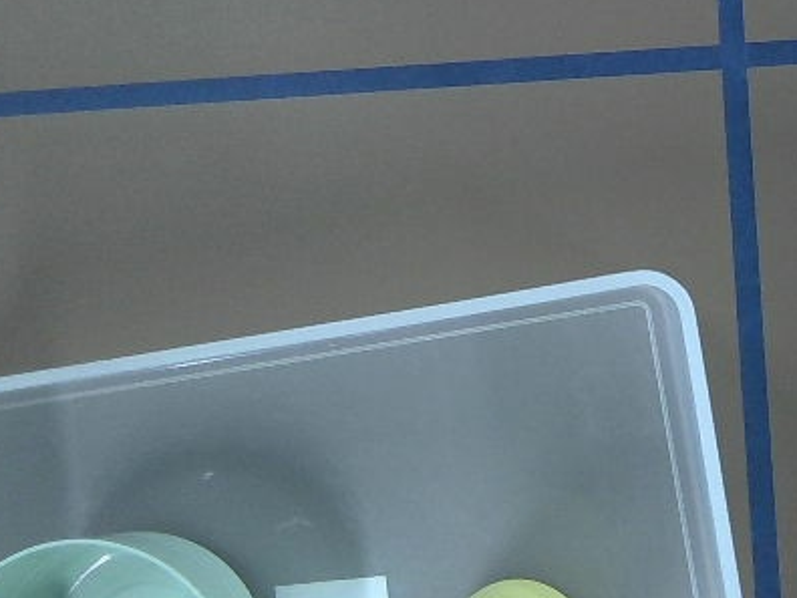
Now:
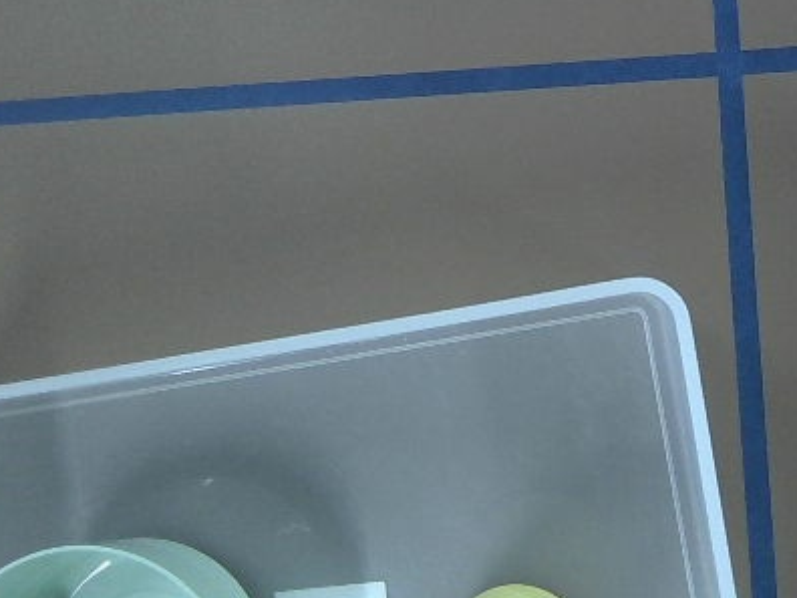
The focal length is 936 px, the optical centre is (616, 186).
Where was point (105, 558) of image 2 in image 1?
[104, 552]
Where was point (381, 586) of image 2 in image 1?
[382, 581]
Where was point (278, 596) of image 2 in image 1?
[279, 591]
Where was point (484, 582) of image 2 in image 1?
[485, 577]
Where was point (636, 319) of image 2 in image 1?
[639, 312]
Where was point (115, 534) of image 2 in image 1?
[115, 528]
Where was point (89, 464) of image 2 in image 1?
[88, 457]
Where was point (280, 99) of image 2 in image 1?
[281, 91]
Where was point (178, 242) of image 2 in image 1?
[178, 234]
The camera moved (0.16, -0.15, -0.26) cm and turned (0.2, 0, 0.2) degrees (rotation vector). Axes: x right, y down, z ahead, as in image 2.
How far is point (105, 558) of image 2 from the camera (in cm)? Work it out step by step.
Same point in image 1: (104, 552)
Lens distortion: small
Corrected for the turn = (104, 552) rotated by (-0.2, 0, -0.2) degrees = (105, 558)
Shift in x = 105 - 105 = 0 px, too small to triangulate
Depth ≈ 36.7 cm
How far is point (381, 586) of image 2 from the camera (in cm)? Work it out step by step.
Same point in image 1: (382, 581)
Lens distortion: small
Corrected for the turn = (382, 581) rotated by (-0.2, 0, -0.2) degrees = (383, 586)
Shift in x = 383 - 381 = 2 px, too small to triangulate
Depth ≈ 37.1 cm
